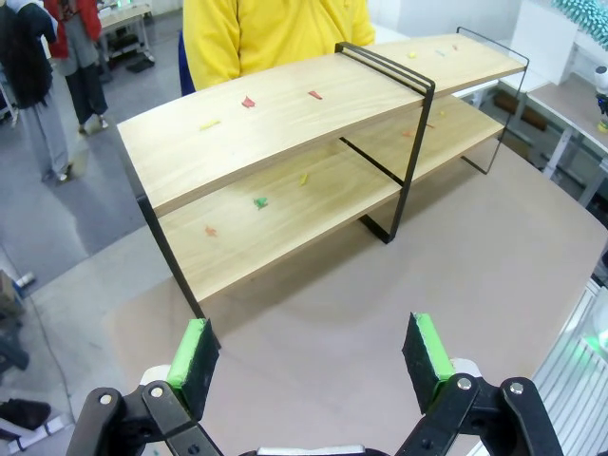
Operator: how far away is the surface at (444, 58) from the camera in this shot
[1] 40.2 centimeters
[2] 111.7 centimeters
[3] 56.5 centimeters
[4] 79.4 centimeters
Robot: [3]
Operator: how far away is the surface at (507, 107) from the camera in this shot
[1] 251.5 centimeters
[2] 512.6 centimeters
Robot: [1]
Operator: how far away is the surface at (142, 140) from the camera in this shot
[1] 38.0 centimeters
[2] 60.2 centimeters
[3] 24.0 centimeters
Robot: [1]
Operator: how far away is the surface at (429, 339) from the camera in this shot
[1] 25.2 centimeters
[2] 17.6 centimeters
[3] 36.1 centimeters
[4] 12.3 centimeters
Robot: [4]
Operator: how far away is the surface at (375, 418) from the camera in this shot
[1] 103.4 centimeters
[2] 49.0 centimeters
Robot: [2]
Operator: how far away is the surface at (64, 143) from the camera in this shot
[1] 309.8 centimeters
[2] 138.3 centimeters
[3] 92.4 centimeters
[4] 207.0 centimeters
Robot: [4]
